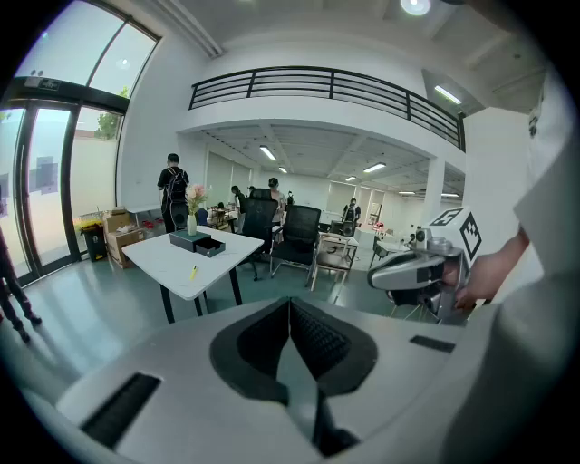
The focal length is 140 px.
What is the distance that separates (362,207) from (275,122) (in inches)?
168.40

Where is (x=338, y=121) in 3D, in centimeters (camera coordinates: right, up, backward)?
(79.2, 177.2, -179.6)

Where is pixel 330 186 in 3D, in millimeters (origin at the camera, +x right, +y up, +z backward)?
(1515, 1675, -4826)

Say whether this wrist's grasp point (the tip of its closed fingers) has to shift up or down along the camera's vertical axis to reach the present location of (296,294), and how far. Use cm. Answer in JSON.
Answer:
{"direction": "down", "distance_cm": 72.2}

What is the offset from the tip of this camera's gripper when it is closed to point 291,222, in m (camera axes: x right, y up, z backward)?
(0.019, 0.180, -1.842)

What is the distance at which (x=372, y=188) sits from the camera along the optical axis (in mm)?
4626

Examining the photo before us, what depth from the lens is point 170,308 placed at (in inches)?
30.06

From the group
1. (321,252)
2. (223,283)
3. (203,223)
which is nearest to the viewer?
(223,283)

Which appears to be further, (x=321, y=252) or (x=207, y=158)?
(x=207, y=158)

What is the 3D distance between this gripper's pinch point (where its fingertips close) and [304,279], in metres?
1.937

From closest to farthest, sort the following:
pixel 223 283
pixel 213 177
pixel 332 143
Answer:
1. pixel 223 283
2. pixel 332 143
3. pixel 213 177

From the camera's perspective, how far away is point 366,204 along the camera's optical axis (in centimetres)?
479.2

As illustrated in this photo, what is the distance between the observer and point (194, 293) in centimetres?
41.1

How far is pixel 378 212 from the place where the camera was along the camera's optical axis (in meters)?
4.743

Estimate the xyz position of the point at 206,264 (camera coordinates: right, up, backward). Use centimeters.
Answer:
(-41.2, -16.3, -60.7)

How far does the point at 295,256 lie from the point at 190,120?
3.470 m

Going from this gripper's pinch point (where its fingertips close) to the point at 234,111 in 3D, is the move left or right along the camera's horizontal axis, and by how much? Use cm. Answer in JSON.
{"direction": "left", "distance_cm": 102.5}

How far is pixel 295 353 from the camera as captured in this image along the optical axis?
2.921 ft

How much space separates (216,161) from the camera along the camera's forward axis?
397.8 cm

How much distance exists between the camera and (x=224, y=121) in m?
2.018

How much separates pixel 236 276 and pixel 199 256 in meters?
0.408

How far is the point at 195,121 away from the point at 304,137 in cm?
253.0

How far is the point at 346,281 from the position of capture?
2.037 m

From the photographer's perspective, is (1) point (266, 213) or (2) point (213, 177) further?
(2) point (213, 177)

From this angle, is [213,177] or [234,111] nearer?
[234,111]

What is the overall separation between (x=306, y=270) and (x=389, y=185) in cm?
486.3

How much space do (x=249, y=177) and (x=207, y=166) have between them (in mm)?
1736
